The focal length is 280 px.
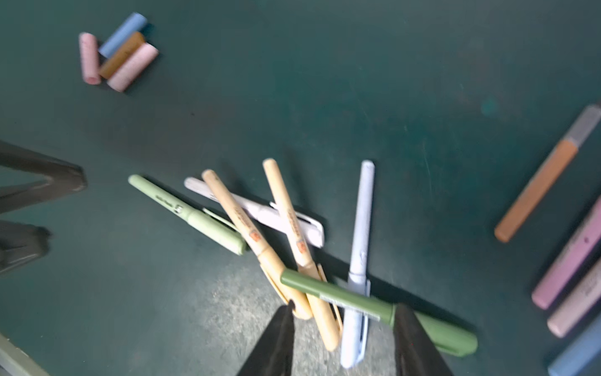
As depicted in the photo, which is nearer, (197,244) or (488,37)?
(488,37)

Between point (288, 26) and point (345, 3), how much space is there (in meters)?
0.060

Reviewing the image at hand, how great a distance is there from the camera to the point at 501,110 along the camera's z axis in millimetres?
195

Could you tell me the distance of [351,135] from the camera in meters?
0.235

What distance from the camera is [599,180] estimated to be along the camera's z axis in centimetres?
16.9

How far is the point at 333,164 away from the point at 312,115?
0.155ft

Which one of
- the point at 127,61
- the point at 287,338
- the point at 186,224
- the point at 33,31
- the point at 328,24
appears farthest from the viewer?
the point at 33,31

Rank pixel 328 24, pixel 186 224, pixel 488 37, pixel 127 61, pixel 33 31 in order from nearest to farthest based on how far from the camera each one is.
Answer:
pixel 488 37
pixel 328 24
pixel 186 224
pixel 127 61
pixel 33 31

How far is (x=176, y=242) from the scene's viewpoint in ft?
0.922

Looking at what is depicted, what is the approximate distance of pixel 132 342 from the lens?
0.926ft

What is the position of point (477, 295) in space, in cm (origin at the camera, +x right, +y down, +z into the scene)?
(12.5, 7.1, 19.0)

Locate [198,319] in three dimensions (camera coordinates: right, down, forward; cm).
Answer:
(-8.2, 10.1, 26.3)

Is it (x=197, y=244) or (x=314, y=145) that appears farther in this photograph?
(x=197, y=244)

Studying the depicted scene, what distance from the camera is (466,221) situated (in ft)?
0.646

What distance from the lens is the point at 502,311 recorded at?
0.602ft

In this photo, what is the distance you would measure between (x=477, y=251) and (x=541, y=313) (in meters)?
0.052

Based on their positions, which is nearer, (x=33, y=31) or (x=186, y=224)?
(x=186, y=224)

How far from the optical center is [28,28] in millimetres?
399

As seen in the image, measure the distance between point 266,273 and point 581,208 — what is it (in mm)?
233

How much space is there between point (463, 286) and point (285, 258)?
0.445 feet

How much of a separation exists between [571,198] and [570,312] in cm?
7.1

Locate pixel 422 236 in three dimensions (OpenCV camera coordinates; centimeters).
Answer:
(9.3, 3.4, 20.6)

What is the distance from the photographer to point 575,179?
0.571 ft
